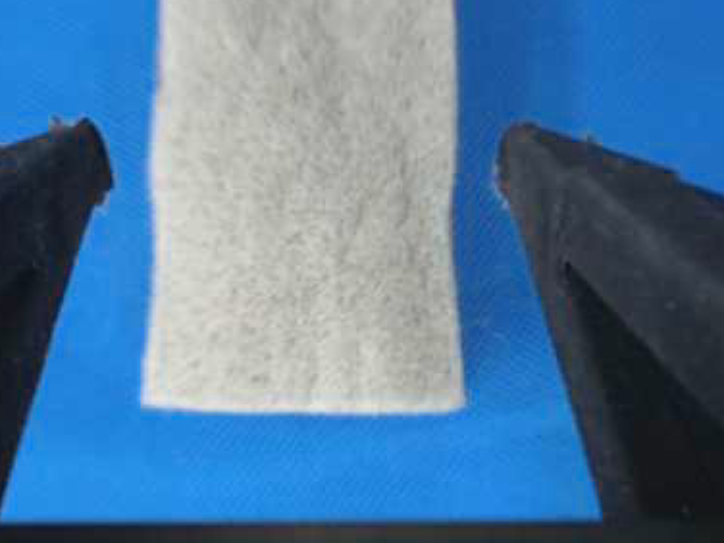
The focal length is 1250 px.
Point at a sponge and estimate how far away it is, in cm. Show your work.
Pixel: (303, 110)
Edges: (153, 116), (455, 116)
Apparent span = 455 - 153 = 302 px
Real span ~ 5.8 cm
Distance from the camera = focal length * real span / apparent span = 1250 * 5.8 / 302 = 24.0 cm
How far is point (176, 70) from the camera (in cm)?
24.0
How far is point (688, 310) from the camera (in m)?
0.094
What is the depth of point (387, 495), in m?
0.254
